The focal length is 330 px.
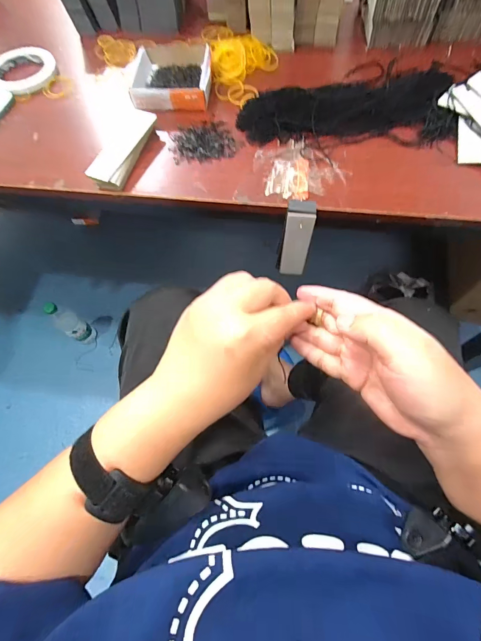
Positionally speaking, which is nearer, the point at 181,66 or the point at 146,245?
the point at 181,66

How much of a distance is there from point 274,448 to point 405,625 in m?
0.23

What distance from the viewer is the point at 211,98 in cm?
50.2

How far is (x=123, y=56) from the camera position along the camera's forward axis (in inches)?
22.16

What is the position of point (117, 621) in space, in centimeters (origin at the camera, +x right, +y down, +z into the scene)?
(-5.8, 14.2, 15.7)

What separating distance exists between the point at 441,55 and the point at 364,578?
27.24 inches

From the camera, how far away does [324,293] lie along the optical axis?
261 mm

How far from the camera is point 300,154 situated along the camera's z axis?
1.415 ft

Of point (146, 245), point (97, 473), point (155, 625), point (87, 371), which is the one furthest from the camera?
point (146, 245)

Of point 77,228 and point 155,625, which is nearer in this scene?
point 155,625

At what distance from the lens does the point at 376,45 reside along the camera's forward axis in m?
0.53

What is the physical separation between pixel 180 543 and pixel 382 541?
0.516 ft

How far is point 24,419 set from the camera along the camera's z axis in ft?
3.78

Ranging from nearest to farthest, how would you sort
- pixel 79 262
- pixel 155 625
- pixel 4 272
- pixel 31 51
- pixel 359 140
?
pixel 155 625, pixel 359 140, pixel 31 51, pixel 79 262, pixel 4 272

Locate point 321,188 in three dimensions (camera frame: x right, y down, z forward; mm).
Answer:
(100, -161, 407)

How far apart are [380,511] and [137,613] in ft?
0.72

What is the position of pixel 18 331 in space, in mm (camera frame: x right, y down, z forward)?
(-768, 39, 1147)

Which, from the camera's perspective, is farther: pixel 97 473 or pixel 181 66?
pixel 181 66

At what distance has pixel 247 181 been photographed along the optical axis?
1.380 ft

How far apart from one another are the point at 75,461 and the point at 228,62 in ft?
1.91

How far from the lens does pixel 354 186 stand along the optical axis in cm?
40.8

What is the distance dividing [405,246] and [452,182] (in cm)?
75.0

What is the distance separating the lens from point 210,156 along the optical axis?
444 mm
